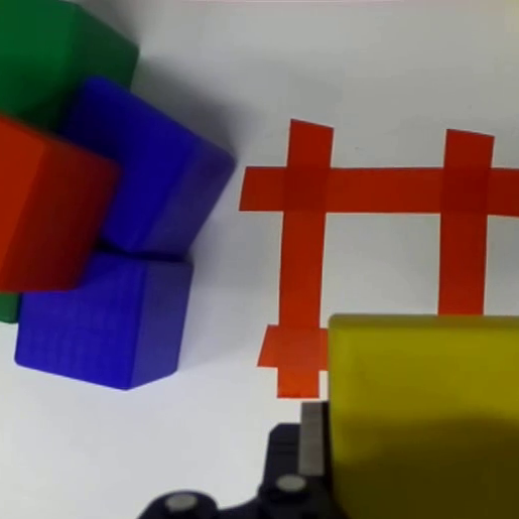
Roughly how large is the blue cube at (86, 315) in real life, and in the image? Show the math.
Physical size ≈ 6.5 cm
Edge pixels: (20, 306), (183, 329)
Apparent size = √((183 − 20)² + (329 − 306)²) = 165 px
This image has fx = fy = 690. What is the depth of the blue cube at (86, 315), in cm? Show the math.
Distance = focal length × physical size / apparent size = 690 × 6.5 / 165 = 27.2 cm
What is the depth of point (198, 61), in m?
0.29
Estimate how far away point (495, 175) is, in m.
0.27
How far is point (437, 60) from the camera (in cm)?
26.9
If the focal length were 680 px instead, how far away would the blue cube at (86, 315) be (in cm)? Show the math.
Distance = focal length × physical size / apparent size = 680 × 6.5 / 165 = 26.8 cm
